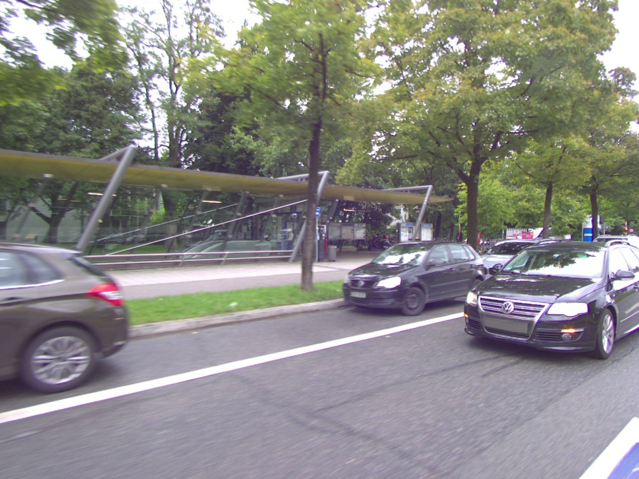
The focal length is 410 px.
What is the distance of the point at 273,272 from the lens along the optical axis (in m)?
14.2

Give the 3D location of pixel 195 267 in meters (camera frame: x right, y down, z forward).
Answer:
(-4.62, 0.99, 15.43)

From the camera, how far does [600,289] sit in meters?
5.12

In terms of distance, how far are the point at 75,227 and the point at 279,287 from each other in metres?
48.8

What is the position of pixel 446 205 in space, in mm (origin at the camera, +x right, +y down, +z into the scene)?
(12801, -3340, 41757)

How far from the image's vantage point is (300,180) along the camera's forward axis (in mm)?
21120

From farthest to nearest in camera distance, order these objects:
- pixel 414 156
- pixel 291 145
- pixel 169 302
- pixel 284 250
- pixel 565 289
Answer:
pixel 284 250 > pixel 414 156 > pixel 291 145 > pixel 169 302 > pixel 565 289

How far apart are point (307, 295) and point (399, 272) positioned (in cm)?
235

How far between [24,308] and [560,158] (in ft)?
68.0

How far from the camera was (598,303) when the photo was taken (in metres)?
5.06

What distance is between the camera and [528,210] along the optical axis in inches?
1336

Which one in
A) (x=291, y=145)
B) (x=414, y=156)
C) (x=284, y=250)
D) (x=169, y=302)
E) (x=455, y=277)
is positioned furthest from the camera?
(x=284, y=250)

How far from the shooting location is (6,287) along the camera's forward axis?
12.9ft

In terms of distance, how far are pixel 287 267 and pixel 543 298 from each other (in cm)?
1177

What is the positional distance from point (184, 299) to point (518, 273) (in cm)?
635

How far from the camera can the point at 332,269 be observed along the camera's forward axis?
1588cm

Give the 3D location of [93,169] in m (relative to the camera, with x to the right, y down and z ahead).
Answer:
(-7.87, -2.35, 14.33)

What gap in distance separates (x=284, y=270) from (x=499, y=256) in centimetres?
712

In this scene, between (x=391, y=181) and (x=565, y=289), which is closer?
(x=565, y=289)

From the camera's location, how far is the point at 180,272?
1353 centimetres

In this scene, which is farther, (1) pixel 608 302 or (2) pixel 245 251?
(2) pixel 245 251

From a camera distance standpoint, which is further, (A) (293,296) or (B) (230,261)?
(B) (230,261)

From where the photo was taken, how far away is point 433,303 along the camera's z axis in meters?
9.58
